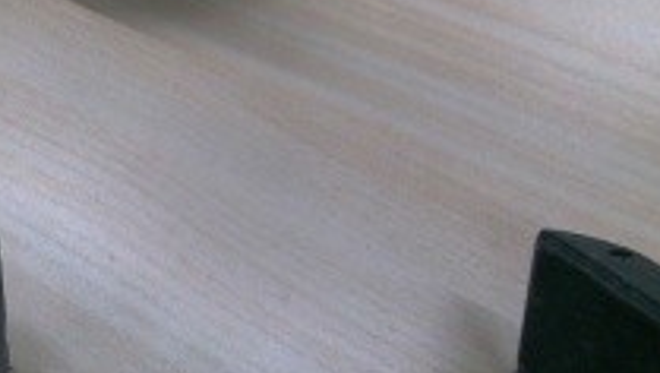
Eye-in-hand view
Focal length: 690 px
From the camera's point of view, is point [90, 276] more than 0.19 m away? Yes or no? no
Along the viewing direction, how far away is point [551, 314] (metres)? about 0.090 m
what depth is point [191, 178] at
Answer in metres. about 0.119 m
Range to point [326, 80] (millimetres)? about 134 mm
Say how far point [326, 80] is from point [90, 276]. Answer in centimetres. about 5.8 cm
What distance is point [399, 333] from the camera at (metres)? about 0.113 m
